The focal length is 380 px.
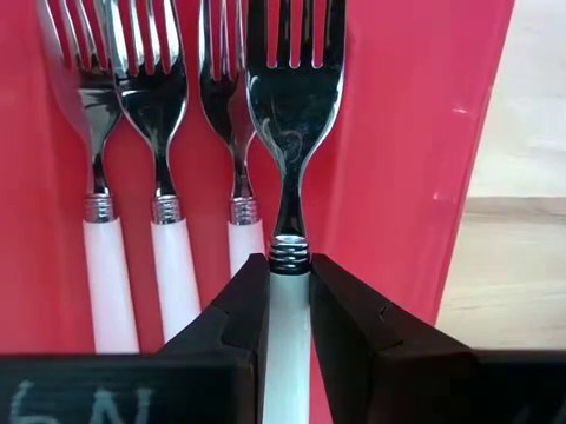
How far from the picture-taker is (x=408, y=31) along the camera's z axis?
148 mm

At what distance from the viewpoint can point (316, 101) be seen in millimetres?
100

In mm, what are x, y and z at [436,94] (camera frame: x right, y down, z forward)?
(63, -48, 160)

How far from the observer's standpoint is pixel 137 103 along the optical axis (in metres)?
0.125

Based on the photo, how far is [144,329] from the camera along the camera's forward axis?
0.164m

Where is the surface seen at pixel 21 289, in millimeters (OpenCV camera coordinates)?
(-108, 32, 151)

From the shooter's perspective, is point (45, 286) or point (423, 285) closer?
point (45, 286)

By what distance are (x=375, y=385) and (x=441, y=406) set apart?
18 mm

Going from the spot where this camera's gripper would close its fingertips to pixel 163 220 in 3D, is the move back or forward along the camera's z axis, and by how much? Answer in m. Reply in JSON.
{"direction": "forward", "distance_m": 0.033}

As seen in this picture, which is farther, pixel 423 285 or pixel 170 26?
pixel 423 285

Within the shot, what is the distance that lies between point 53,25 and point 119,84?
0.027m

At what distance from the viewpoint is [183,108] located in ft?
0.424

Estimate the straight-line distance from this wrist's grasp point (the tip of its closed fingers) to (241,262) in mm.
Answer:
49

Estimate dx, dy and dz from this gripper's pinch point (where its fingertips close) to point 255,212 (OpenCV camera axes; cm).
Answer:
(-1.5, -1.7, 3.9)

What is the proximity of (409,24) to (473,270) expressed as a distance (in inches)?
4.69

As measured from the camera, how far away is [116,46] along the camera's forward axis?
11.9 cm

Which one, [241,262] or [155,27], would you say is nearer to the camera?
[155,27]

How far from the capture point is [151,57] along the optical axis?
122mm

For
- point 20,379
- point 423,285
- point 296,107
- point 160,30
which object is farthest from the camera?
point 423,285

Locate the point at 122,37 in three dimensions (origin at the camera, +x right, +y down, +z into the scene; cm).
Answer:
(-5.2, -5.6, 11.8)

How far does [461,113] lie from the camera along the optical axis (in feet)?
0.541

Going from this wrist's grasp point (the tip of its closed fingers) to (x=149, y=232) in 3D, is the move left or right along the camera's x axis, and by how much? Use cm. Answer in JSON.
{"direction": "left", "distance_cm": 5.8}

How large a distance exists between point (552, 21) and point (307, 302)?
0.156m

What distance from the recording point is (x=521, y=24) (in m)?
0.159

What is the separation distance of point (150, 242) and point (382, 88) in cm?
11.1

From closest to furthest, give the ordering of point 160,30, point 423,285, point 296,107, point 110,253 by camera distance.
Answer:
point 296,107
point 160,30
point 110,253
point 423,285

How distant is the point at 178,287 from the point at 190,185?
41 mm
